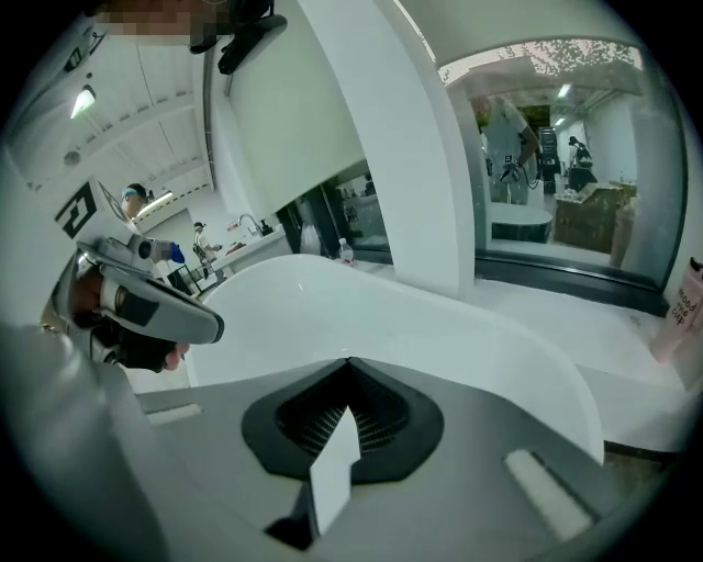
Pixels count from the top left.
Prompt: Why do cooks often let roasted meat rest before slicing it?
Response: Resting helps the meat hold on to its juices when it is cut.

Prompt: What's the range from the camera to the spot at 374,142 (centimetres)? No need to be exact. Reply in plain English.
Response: The camera is 33cm from the spot at 374,142.

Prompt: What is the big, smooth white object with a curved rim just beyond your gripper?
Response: It looks like a bathtub.

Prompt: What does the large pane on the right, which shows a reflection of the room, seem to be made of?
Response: Glass

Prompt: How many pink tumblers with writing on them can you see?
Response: One

